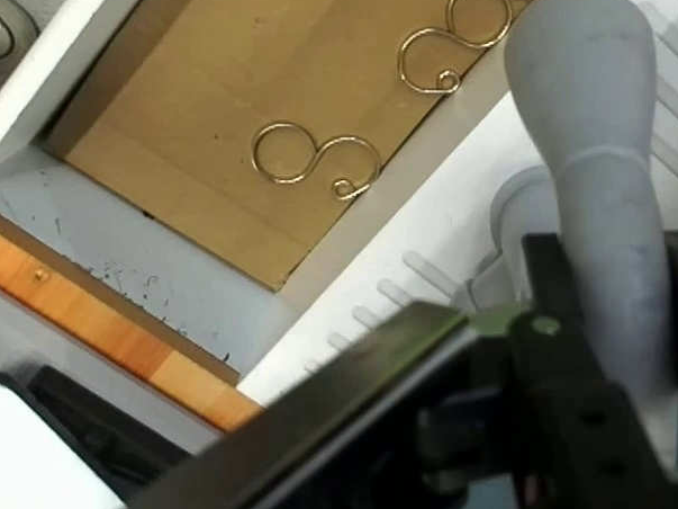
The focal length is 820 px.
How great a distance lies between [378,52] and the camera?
16.69 inches

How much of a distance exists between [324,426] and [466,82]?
0.340 m

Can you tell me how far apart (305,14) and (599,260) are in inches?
12.06

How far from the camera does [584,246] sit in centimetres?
14.6

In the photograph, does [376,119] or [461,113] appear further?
[376,119]

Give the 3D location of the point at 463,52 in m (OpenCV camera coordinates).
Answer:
(0.065, -0.106, 0.422)

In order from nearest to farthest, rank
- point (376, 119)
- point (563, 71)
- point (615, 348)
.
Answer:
point (615, 348), point (563, 71), point (376, 119)

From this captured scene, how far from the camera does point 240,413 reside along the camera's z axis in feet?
1.313

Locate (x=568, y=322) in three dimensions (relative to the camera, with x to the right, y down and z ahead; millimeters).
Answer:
(35, 11, 123)

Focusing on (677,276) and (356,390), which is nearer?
(356,390)

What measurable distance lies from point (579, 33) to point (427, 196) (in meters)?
0.192

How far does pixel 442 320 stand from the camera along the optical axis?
124 mm

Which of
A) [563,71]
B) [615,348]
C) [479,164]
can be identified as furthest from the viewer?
[479,164]

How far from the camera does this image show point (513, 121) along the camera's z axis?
343 mm

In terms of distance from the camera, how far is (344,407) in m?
0.106

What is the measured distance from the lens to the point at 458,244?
0.358m

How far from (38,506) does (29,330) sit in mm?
74

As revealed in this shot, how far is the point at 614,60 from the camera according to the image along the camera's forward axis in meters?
0.161

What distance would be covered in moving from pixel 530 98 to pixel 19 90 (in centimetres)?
27.5

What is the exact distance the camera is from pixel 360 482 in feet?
0.339

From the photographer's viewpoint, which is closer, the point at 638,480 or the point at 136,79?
the point at 638,480

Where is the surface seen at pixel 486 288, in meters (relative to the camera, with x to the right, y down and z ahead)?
(0.060, 0.014, 0.334)

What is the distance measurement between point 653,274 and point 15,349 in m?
0.314
